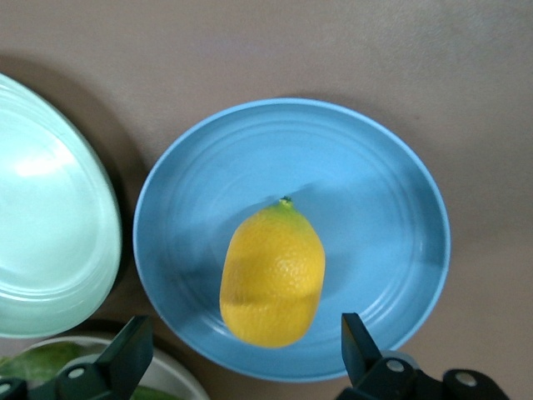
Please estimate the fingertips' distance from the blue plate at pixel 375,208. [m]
0.100 meters

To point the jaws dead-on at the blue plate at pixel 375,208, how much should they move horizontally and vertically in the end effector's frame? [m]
0.076 meters right, 0.051 meters up

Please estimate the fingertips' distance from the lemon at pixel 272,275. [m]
0.026 meters

